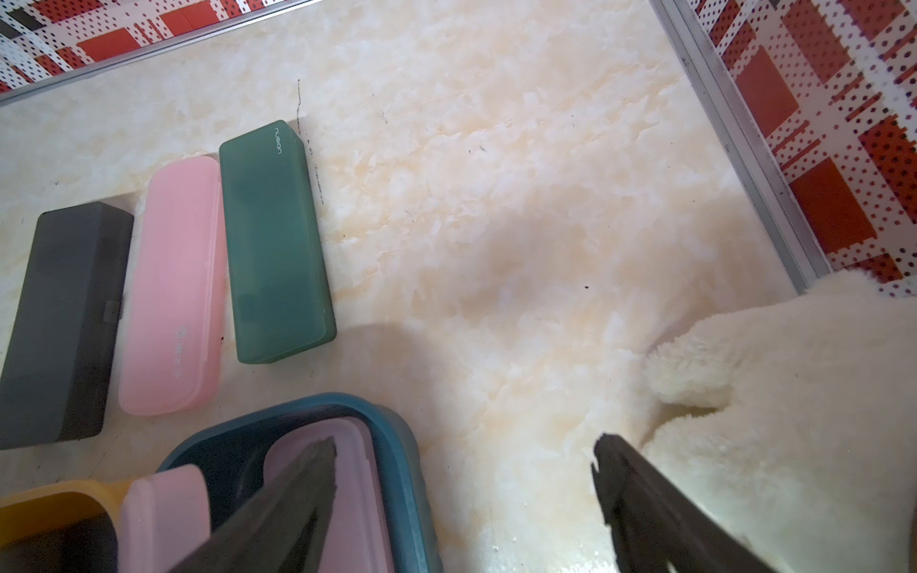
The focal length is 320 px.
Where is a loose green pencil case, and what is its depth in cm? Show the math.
Position in the image: (275, 242)
Edges: (251, 130), (289, 356)
Size in pixels = √((289 − 251)² + (356 − 130)²) = 229 px
Physical size ≈ 20.6 cm
Distance = focal length × physical size / size in pixels = 320 × 20.6 / 229 = 28.8 cm
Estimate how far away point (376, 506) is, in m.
0.202
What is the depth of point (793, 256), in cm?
25.0
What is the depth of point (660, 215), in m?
0.264
